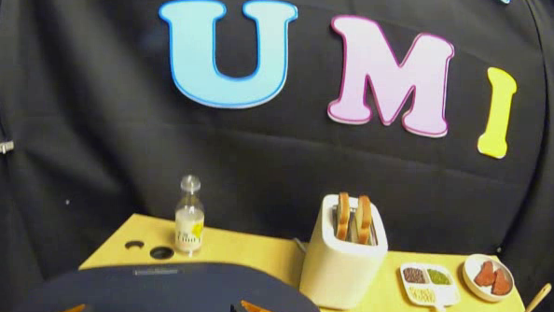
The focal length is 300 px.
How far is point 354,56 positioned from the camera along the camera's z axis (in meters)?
0.681

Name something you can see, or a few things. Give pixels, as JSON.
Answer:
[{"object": "dark rice cooker", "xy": [162, 289]}]

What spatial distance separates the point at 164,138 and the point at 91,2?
48.6 centimetres

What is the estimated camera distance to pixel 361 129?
28.62 inches

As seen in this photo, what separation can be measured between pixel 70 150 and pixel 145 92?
0.299m

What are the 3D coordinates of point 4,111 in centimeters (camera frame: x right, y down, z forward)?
(-75.4, -17.6, 58.0)

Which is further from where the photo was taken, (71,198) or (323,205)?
(71,198)

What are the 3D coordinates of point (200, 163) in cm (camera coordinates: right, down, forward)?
(-18.8, 1.9, 71.3)

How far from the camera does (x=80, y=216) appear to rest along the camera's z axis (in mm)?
728

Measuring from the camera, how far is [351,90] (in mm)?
703

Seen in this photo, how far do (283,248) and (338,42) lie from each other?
56.7 centimetres

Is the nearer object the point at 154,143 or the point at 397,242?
the point at 154,143

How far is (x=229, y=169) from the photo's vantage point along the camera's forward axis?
0.724m

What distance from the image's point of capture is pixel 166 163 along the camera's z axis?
0.706 meters

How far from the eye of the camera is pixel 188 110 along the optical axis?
2.248 ft

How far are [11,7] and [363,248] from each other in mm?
1138

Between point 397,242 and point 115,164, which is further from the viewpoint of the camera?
point 397,242

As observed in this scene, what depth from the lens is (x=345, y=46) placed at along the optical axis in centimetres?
67.4
